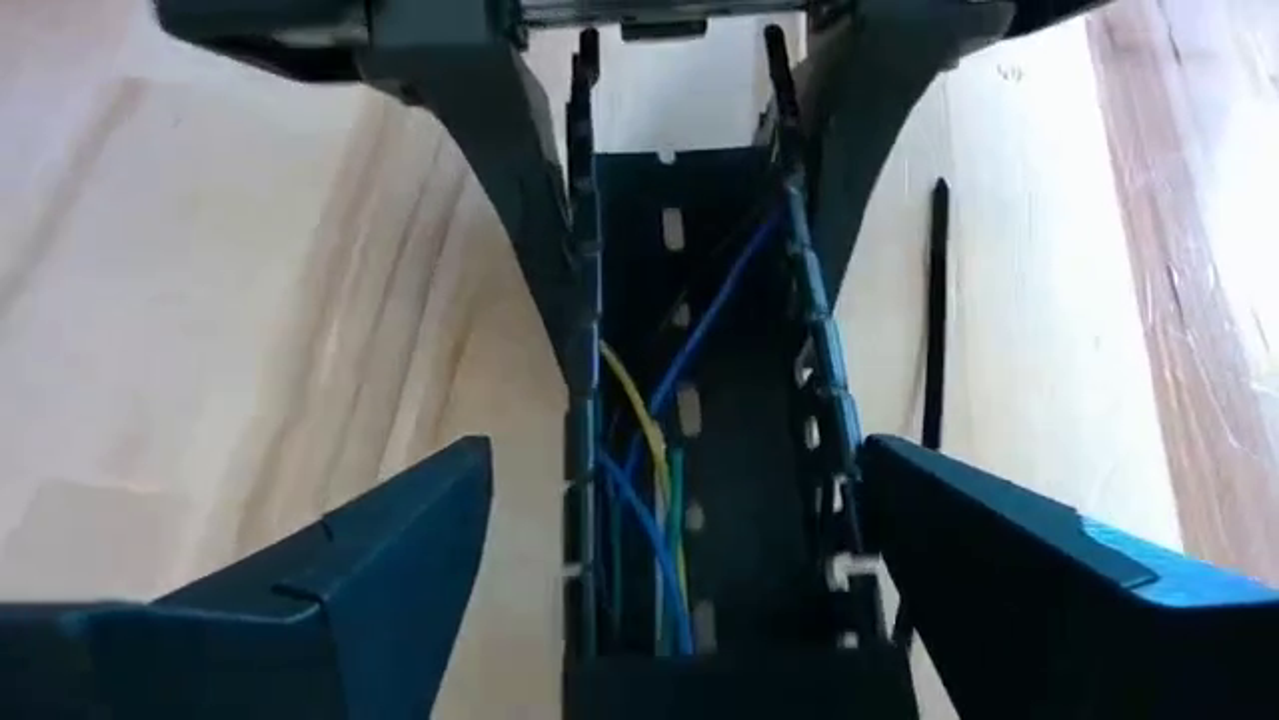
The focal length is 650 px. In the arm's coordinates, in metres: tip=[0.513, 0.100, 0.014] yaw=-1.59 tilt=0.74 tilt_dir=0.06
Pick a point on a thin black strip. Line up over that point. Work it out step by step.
Thin black strip: pixel (934, 301)
Going straight down, the gripper lands at: (699, 500)
Gap right in the picture ≈ 0.061 m
Gap up in the picture ≈ 0.052 m
Picture right, in the arm's axes = (cos(yaw), sin(yaw)) = (cos(-1.59), sin(-1.59)) = (-0.019, -1.000)
Picture up, in the arm's axes = (-sin(yaw), cos(yaw)) = (1.000, -0.019)
Move = gap right * picture right + gap up * picture up = 0.061 * (-0.019, -1.000) + 0.052 * (1.000, -0.019) = (0.051, -0.062) m
Goal = tip + move = (0.513, 0.100) + (0.051, -0.062) = (0.564, 0.038) m
Length of the move = sqrt(0.051^2 + (-0.062)^2) = 0.080 m
Lined up before the move (within 0.02 m)? 0.080 >= 0.02, so no
